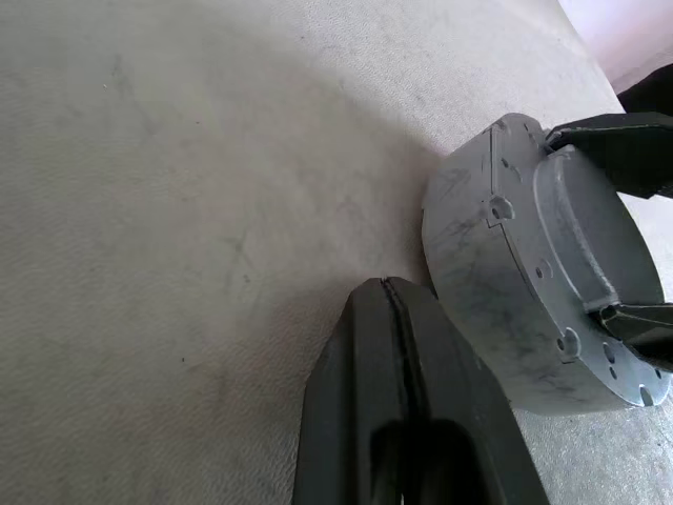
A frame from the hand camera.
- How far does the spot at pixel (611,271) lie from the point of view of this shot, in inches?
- 4.2 inches
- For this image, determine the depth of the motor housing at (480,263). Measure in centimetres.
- 9.8 centimetres
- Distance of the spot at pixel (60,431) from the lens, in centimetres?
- 6.1 centimetres
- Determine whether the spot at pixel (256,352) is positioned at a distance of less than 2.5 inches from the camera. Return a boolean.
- false
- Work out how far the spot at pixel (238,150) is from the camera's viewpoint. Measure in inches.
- 4.0 inches
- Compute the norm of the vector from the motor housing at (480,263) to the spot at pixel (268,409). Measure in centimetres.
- 5.8 centimetres
